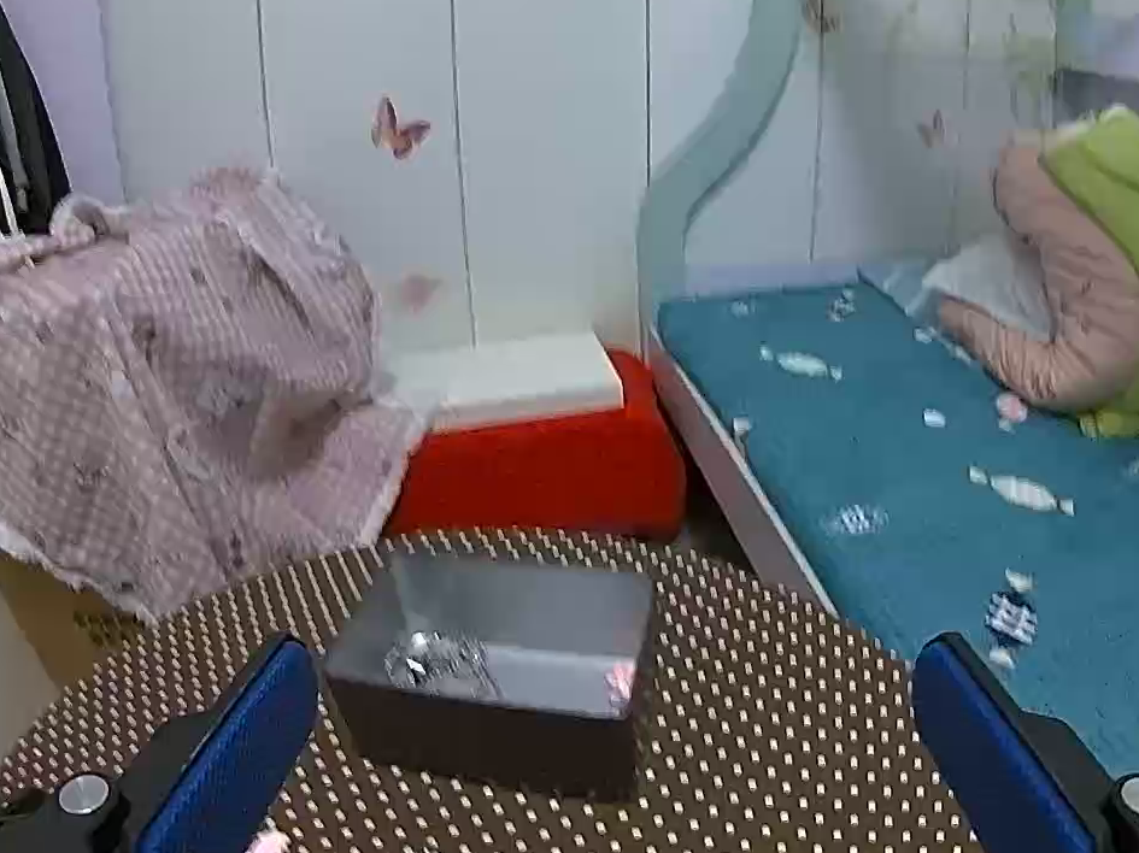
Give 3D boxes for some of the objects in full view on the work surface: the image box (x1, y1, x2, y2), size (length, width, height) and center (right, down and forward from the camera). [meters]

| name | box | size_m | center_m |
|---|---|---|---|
| gray open box | [323, 554, 656, 799] | [0.140, 0.091, 0.068] | [-0.031, 0.124, 0.344] |

